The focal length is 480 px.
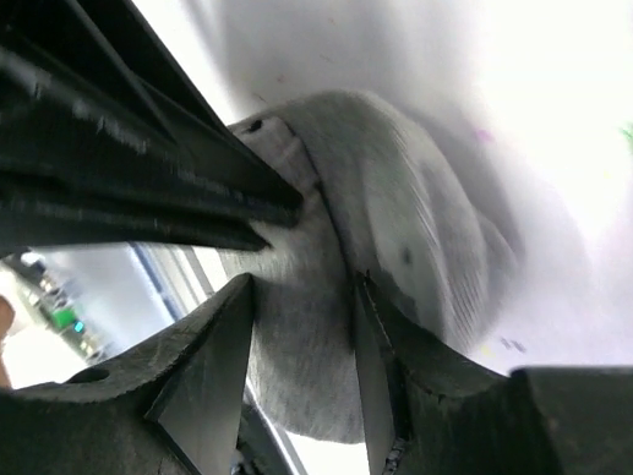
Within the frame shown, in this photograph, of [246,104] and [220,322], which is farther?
[246,104]

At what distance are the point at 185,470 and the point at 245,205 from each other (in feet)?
0.199

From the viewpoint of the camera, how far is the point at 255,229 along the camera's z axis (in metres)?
0.133

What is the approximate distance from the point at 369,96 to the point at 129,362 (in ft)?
0.275

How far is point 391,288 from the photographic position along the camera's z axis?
134 mm

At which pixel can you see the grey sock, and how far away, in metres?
(408, 216), 0.119 metres

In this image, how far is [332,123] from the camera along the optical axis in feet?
0.429

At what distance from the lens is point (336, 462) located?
11.24 inches

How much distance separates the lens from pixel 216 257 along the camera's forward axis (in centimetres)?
25.1

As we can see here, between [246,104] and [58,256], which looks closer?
[246,104]

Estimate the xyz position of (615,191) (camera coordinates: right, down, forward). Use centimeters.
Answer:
(5.9, -0.9, 9.4)

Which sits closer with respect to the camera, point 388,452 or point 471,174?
point 388,452

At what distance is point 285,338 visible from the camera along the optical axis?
14.1 cm

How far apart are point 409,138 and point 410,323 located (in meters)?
0.043

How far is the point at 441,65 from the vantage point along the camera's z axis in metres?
0.106

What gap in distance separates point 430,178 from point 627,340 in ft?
0.192

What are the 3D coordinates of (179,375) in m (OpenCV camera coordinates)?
(-0.022, 0.022, 0.077)

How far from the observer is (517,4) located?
0.089 metres
